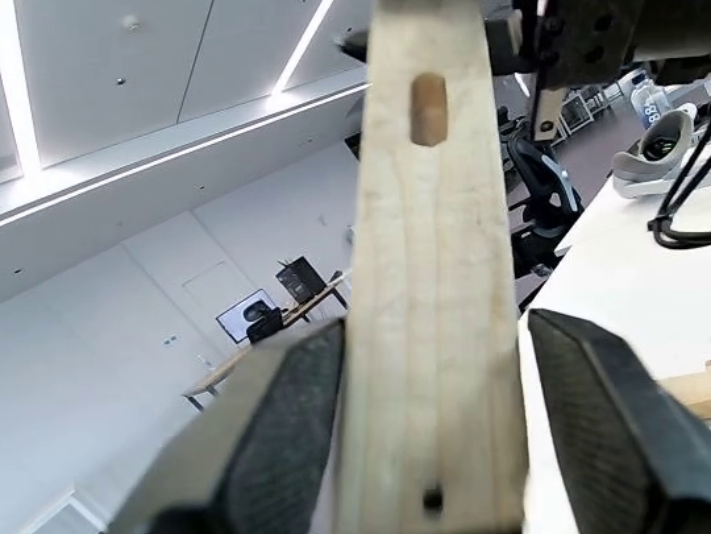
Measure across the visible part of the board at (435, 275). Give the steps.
Real span ≈ 3.7 cm
Edges: (353, 270), (510, 281)
Span in the image = sqrt((510 - 353)^2 + (281 - 270)^2) = 157 px
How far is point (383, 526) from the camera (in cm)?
7.5
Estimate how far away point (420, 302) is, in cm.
9.2
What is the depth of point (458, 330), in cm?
8.9
